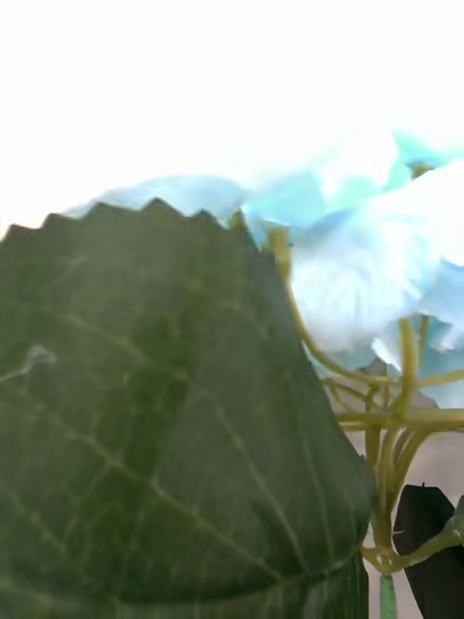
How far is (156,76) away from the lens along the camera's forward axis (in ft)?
0.408

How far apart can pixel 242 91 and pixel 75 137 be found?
59mm

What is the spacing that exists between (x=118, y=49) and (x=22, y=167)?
0.051 metres

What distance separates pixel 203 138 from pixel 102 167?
0.113 ft

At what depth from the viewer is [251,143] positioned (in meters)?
0.130

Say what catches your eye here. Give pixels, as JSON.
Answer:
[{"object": "big leaf", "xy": [164, 406]}]

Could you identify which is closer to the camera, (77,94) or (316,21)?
(77,94)

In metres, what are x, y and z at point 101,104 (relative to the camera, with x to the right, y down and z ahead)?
(-0.041, -0.065, 0.119)

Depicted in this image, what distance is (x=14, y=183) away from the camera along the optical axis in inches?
4.33

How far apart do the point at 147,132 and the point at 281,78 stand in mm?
54

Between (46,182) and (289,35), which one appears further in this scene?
(289,35)

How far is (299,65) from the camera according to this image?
0.138 m

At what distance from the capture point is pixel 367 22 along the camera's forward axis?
0.484ft

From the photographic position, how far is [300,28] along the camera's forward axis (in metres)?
0.140

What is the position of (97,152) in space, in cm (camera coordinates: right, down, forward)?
(-4.1, -4.9, 11.7)

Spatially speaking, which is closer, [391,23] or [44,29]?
[44,29]

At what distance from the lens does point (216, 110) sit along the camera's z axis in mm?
128

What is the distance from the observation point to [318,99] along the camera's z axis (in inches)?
5.43
